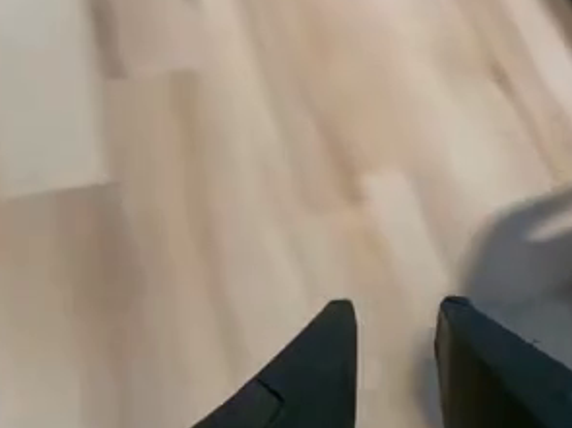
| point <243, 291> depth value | 24 centimeters |
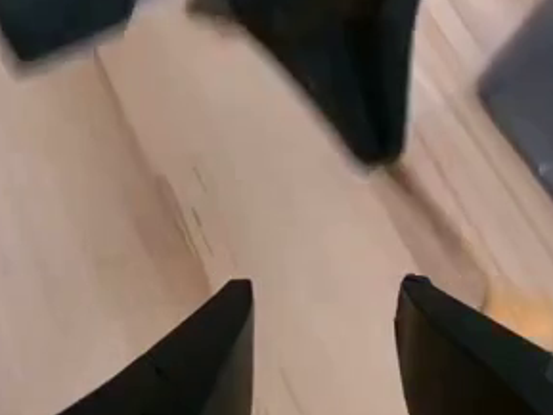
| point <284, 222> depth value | 32 centimeters |
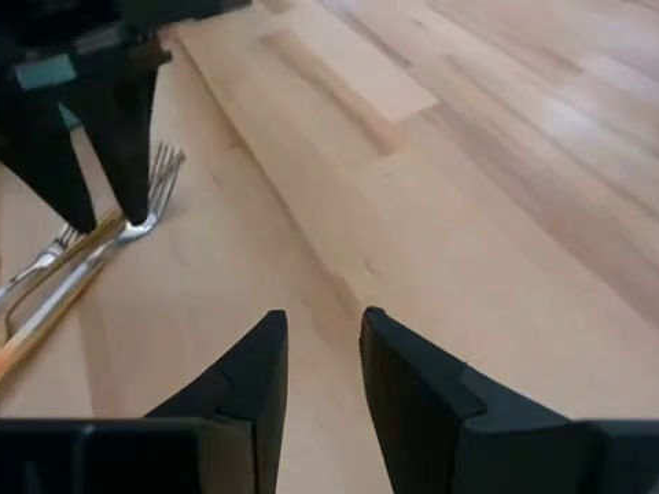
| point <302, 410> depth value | 20 centimeters |
